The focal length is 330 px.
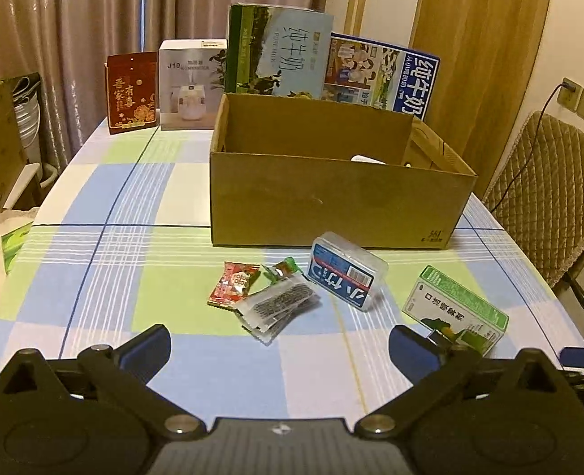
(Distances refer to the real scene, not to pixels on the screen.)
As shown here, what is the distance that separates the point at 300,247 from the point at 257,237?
0.200ft

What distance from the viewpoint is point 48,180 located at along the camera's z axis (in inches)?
51.64

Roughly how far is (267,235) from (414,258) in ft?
0.687

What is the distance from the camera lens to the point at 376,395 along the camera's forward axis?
0.938ft

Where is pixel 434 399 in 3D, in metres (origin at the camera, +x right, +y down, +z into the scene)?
(0.033, 0.037, 0.066)

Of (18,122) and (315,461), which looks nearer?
(315,461)

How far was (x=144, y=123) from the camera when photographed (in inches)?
25.42

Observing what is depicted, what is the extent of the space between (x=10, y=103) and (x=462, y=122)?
65.76 inches

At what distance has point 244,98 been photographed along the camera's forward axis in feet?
1.631

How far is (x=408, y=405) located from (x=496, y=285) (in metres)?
0.460

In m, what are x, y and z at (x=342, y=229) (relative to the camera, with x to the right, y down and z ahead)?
(0.063, -0.010, 0.420)

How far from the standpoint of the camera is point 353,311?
36.6 cm

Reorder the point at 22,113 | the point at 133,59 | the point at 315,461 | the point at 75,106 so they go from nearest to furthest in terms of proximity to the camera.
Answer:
the point at 315,461 < the point at 133,59 < the point at 22,113 < the point at 75,106

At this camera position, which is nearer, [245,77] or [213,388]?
[213,388]

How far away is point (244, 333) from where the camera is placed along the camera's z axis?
1.067ft

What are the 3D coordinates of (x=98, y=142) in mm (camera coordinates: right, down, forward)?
(-399, -201, 592)

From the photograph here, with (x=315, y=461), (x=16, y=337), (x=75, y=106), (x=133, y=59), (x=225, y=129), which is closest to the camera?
(x=315, y=461)

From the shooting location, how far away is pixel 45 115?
125.6cm

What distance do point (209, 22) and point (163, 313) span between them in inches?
57.28

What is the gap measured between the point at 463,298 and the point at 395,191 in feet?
0.492

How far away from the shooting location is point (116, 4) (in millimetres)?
1073

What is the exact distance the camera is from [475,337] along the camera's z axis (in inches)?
12.32

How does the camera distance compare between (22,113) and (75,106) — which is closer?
(22,113)
